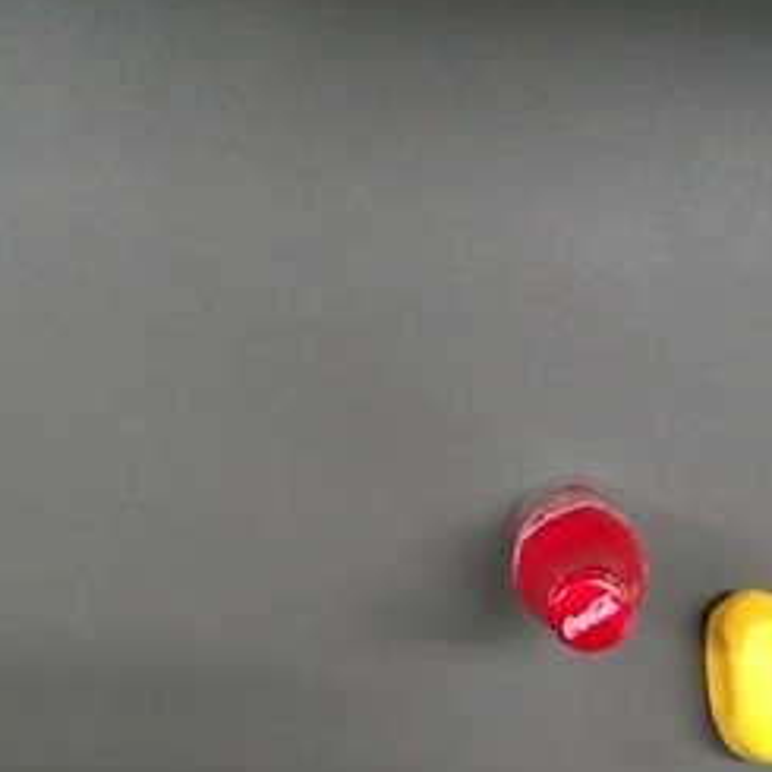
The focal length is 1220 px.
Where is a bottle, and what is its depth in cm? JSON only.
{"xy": [581, 568], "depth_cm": 41.7}
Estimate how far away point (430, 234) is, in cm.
56.6
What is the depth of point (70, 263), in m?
0.569
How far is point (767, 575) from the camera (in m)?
0.588
